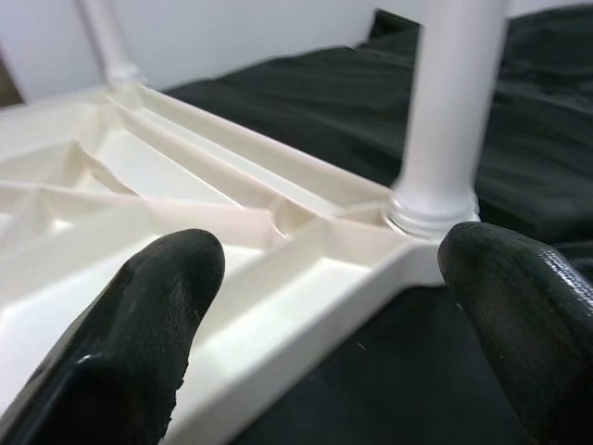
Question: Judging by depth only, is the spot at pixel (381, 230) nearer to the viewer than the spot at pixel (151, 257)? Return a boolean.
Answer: false

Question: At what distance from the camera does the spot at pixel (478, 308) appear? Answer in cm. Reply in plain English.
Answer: The distance from the camera to the spot at pixel (478, 308) is 8.4 centimeters.

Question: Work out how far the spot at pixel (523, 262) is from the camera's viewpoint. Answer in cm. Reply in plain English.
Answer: The spot at pixel (523, 262) is at a depth of 7.1 centimeters.

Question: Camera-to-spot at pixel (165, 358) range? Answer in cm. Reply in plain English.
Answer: The distance from the camera to the spot at pixel (165, 358) is 6.6 centimeters.

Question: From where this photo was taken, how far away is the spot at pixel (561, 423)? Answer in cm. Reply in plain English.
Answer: In this image, the depth of the spot at pixel (561, 423) is roughly 6.1 centimeters.

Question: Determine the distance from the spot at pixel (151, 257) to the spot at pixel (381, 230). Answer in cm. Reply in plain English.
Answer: Taking depth into account, the spot at pixel (151, 257) and the spot at pixel (381, 230) are 13.0 centimeters apart.

